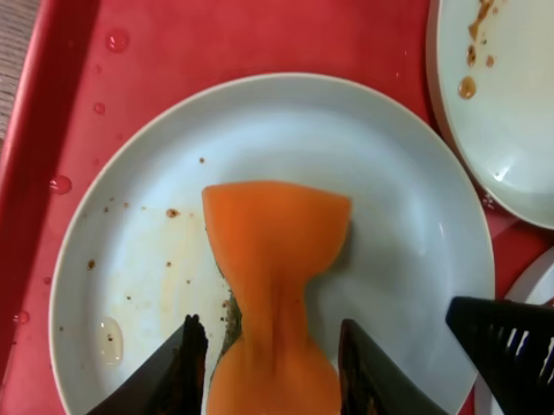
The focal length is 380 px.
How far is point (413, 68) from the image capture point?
180 millimetres

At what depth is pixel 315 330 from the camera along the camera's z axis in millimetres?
173

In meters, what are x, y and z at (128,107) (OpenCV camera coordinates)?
(-0.058, -0.039, 0.146)

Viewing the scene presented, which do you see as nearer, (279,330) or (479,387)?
(279,330)

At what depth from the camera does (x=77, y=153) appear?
14.2 cm

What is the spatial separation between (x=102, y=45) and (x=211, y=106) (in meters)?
0.048

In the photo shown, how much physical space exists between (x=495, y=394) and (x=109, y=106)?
0.642 ft

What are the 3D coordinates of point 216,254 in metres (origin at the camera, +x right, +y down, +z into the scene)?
(-0.022, 0.017, 0.139)

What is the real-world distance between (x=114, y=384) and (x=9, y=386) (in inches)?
1.49

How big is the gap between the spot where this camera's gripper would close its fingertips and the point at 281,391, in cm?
4.5

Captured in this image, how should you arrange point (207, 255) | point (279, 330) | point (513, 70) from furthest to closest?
1. point (513, 70)
2. point (207, 255)
3. point (279, 330)

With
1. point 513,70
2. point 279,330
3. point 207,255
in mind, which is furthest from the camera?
point 513,70

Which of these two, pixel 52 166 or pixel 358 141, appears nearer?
pixel 52 166

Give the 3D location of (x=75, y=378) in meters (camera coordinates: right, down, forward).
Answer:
(-0.076, 0.065, 0.140)

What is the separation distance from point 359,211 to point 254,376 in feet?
0.281

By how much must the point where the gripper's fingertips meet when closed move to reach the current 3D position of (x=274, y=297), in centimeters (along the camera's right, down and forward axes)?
(0.1, -0.2, 3.9)

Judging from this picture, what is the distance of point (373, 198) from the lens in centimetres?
17.5

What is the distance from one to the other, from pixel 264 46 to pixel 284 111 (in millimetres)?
30

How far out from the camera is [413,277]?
18.4cm

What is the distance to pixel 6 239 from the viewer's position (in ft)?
0.424

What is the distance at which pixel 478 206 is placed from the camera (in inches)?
6.74

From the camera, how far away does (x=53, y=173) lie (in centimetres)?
14.0

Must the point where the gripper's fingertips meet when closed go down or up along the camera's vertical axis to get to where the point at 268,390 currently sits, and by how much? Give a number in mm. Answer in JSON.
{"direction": "down", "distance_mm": 29}

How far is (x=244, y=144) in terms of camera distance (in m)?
0.157

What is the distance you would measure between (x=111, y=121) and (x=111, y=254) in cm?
5.2

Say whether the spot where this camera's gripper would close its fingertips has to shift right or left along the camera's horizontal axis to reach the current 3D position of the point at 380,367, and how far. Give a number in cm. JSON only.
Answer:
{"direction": "right", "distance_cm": 2.1}

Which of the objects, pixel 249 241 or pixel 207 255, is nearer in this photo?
pixel 249 241
